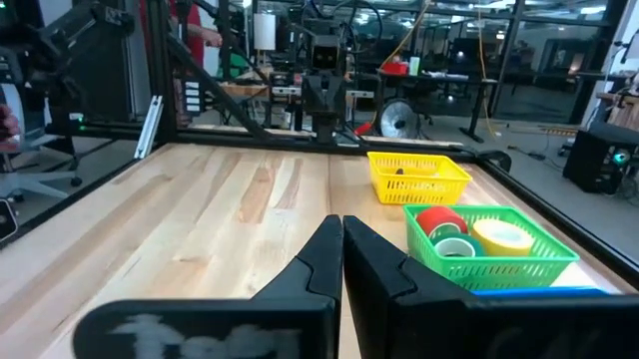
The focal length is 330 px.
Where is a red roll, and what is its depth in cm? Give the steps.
Pixel: (440, 222)
Edge pixels: (419, 223), (462, 218)
Apparent span = √((462 − 419)² + (223 − 218)²) = 43 px
True span ≈ 5.0 cm
Depth = focal length × true span / apparent span = 330 × 5.0 / 43 = 38.4 cm
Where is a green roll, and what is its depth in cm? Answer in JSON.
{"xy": [455, 244], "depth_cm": 36.5}
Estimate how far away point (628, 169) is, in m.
2.83
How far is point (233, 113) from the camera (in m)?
0.73
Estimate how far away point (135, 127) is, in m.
0.77
